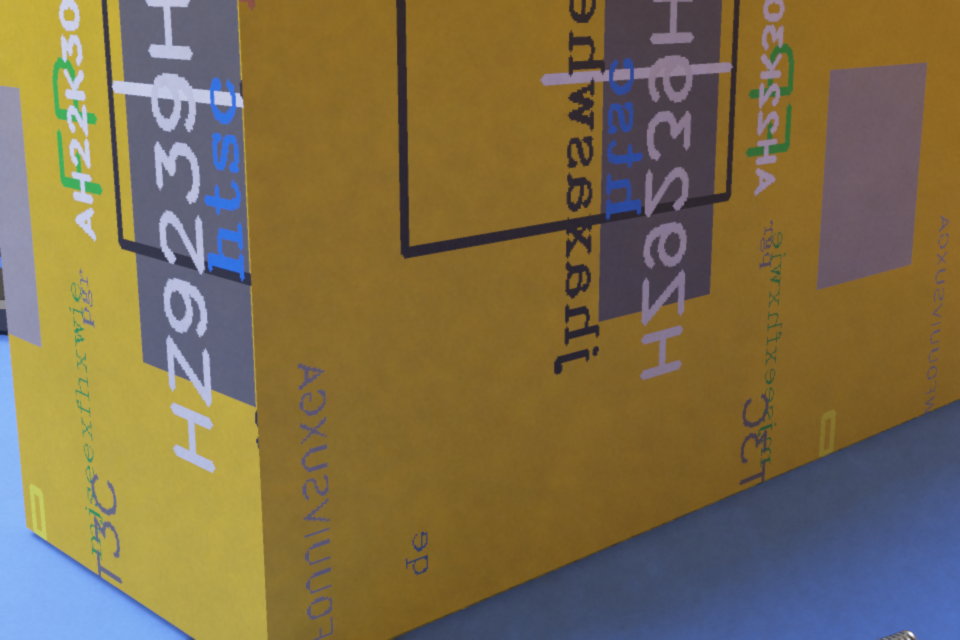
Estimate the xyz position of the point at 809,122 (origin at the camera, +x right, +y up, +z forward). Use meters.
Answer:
(0.049, 0.029, 0.196)

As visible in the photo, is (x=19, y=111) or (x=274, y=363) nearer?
(x=274, y=363)

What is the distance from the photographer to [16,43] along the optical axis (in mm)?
164

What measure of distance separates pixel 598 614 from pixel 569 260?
44 mm

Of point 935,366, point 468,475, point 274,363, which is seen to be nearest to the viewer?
point 274,363

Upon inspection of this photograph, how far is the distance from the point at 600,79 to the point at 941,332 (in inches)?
4.12

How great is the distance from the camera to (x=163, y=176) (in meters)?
0.143

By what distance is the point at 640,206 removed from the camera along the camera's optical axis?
0.568ft

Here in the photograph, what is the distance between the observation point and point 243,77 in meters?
0.129

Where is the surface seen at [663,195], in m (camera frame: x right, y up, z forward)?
(0.024, 0.017, 0.176)

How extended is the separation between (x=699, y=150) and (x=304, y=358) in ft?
0.224

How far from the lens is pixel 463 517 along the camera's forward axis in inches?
6.33

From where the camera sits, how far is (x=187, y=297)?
0.144m

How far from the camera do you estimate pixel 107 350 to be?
16.0 cm

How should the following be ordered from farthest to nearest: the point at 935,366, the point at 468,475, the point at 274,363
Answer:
the point at 935,366, the point at 468,475, the point at 274,363

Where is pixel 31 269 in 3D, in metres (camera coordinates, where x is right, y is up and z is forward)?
(-0.058, 0.007, 0.172)

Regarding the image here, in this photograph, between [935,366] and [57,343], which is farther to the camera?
[935,366]

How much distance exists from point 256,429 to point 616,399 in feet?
0.188

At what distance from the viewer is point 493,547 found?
0.165 m

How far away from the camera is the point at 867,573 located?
17.5 cm

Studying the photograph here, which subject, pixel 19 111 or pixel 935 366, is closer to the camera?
pixel 19 111

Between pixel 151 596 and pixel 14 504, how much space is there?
4.7 centimetres

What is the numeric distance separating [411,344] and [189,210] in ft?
0.095
